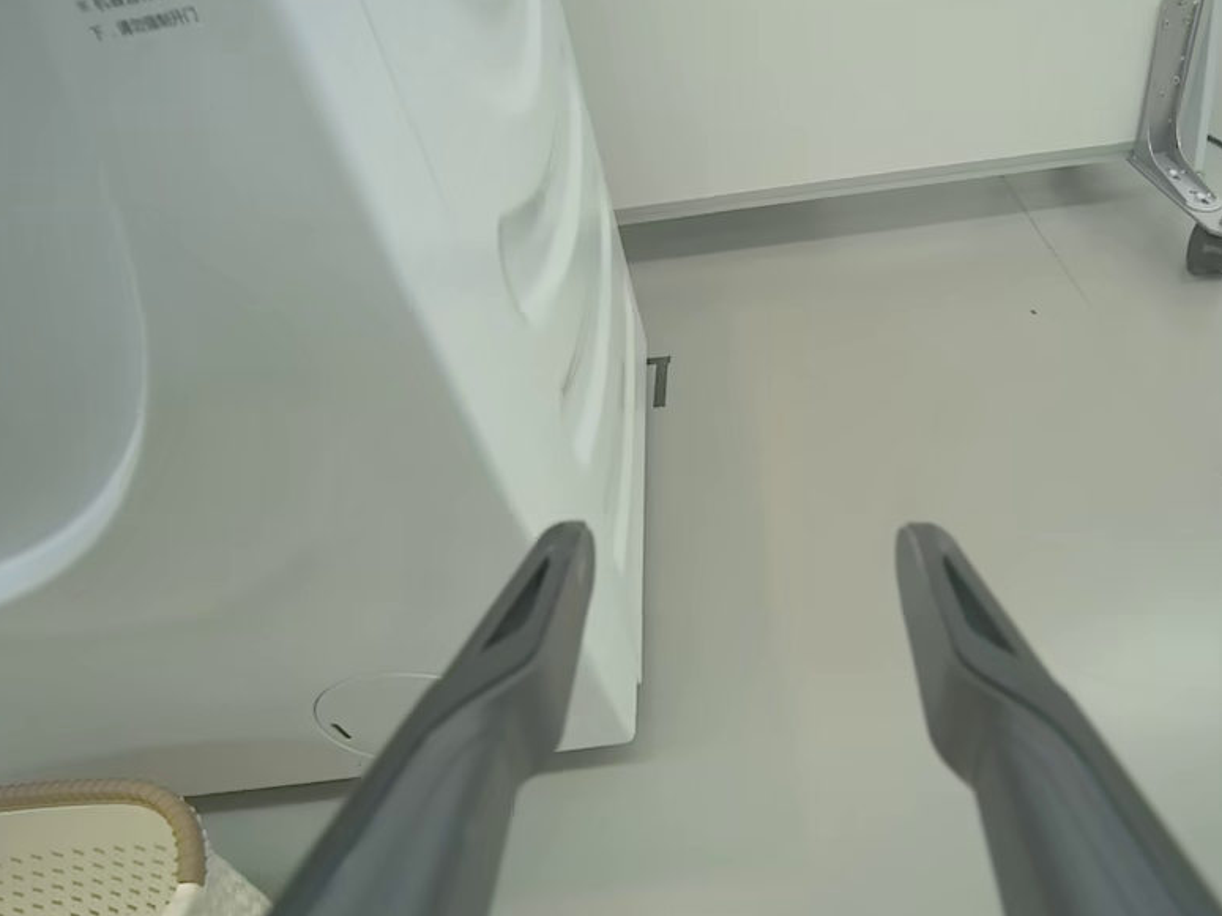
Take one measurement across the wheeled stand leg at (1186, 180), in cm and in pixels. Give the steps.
Actual size ≈ 24.3 cm
Opposite edges: (1156, 38), (1208, 277)
Size in pixels = sqrt((1208 - 1156)^2 + (277 - 38)^2) = 245 px
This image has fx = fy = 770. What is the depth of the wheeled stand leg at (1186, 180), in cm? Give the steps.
Depth = focal length * actual size / size in pixels = 770 * 24.3 / 245 = 76.4 cm
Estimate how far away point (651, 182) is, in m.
0.820
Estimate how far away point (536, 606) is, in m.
0.096
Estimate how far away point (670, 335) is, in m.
0.820
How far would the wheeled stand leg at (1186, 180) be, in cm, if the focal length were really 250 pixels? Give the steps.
Depth = focal length * actual size / size in pixels = 250 * 24.3 / 245 = 24.8 cm
